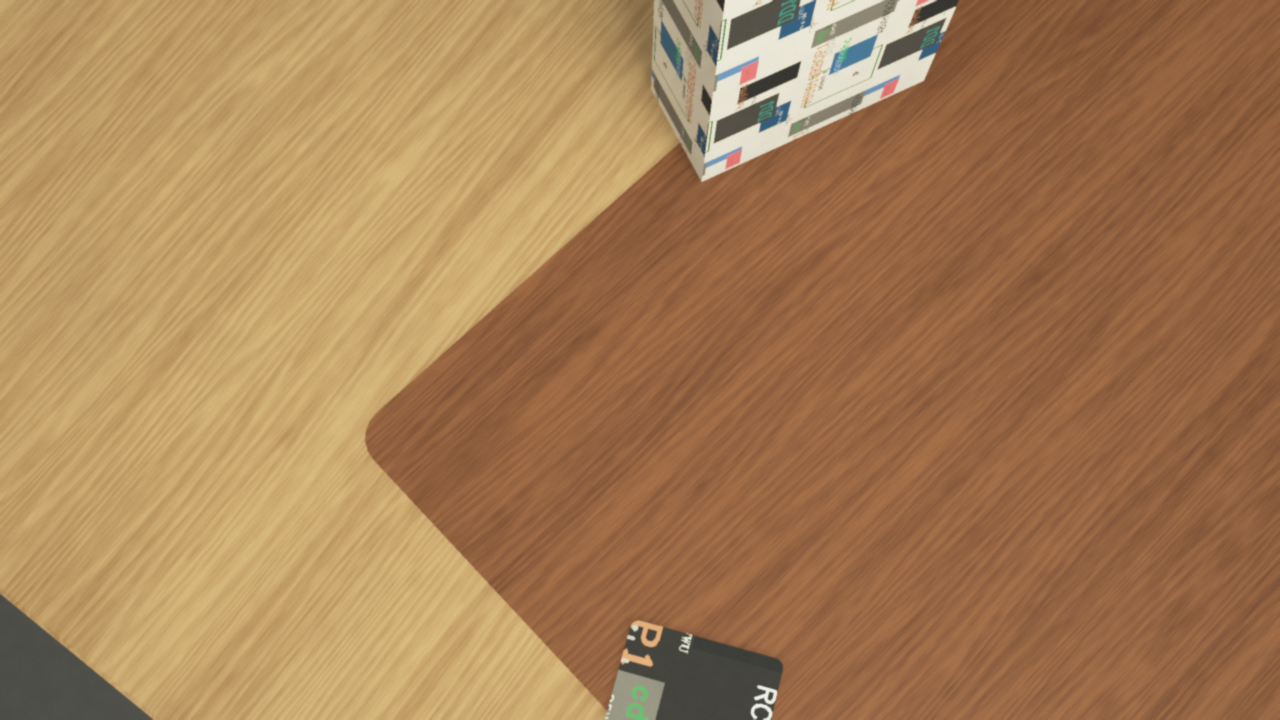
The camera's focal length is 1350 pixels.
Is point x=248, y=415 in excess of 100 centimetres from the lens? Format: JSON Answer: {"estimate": false}
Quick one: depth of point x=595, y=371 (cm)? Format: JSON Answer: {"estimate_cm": 49.0}
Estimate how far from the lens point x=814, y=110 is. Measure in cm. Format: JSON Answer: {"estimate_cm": 49.8}
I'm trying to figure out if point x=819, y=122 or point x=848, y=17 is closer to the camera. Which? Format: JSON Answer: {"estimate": "point x=848, y=17"}
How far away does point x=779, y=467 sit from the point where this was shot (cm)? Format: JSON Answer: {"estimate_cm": 48.1}
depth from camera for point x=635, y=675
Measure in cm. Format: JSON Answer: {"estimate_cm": 46.0}
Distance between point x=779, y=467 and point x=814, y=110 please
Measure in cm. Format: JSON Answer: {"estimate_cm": 13.2}
